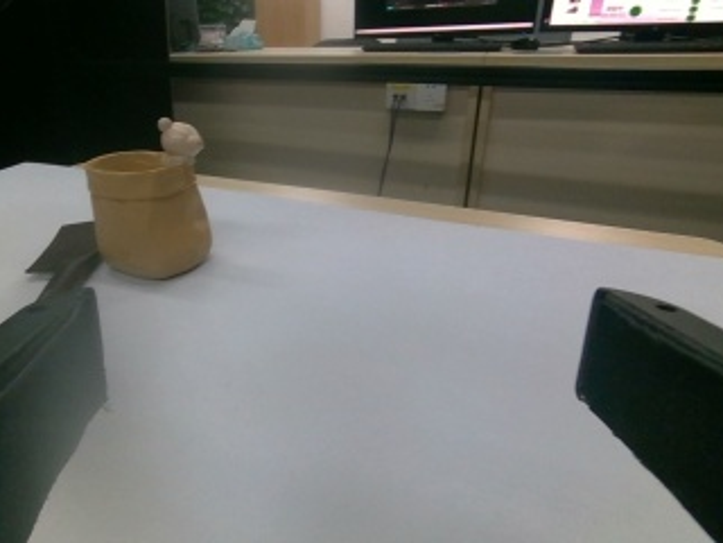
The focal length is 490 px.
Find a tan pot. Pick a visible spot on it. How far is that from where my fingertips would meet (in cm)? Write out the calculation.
Where the fingertips would meet: at (333, 299), depth ≈ 11.2 cm
Tan pot: at (154, 238), depth ≈ 33.6 cm
Ahead = object depth - fingertip depth = 33.6 - 11.2 = 22.4 cm
Right of the fingertips ≈ -10.5 cm
Down from the fingertips ≈ -2.9 cm
Straight-line distance = √(ahead² + right² + down²) = √(22.4² + (-10.5)² + (-2.9)²) = 24.9 cm
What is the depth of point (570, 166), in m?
1.378
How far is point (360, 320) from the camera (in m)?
0.295
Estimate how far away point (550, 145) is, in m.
1.380
